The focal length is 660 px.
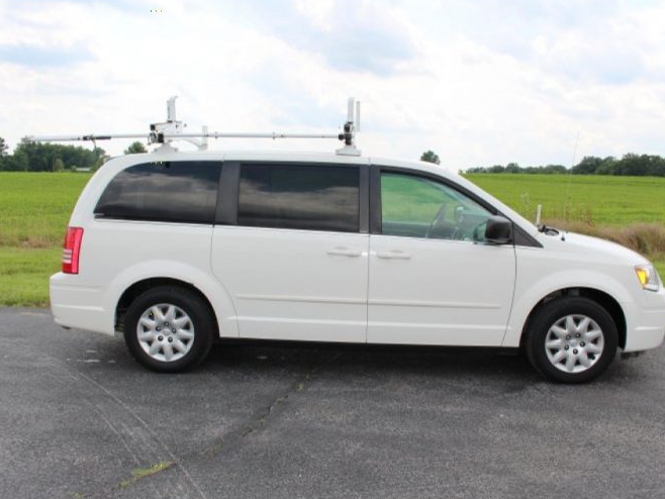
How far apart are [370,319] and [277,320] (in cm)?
79

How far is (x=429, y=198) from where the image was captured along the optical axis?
222 inches

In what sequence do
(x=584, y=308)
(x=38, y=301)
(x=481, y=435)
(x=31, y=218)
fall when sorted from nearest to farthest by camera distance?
(x=481, y=435), (x=584, y=308), (x=38, y=301), (x=31, y=218)

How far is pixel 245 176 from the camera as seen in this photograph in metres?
5.70

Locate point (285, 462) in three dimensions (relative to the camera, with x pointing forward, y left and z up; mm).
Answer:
(3964, 284, -1286)

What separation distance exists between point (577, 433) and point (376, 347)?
178 centimetres

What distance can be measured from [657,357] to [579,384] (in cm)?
149

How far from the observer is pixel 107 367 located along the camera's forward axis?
593 centimetres

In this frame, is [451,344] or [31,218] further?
[31,218]

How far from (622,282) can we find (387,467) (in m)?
2.81

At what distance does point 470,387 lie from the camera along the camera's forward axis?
5441mm

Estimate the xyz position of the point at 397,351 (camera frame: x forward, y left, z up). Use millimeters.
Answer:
(5586, -557, -867)

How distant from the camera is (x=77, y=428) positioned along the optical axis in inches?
176

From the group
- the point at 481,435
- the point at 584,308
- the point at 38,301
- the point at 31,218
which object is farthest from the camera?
the point at 31,218

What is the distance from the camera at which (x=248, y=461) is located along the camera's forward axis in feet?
13.0

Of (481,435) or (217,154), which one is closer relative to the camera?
(481,435)

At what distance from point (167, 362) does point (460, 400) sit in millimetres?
2498

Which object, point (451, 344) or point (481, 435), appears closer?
point (481, 435)

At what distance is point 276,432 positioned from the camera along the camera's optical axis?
174 inches

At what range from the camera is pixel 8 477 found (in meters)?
3.72

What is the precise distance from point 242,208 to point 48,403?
7.00ft

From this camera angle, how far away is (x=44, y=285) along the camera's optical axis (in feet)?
32.8

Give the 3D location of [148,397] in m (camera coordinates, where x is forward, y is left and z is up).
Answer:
(5.13, 1.43, -1.15)
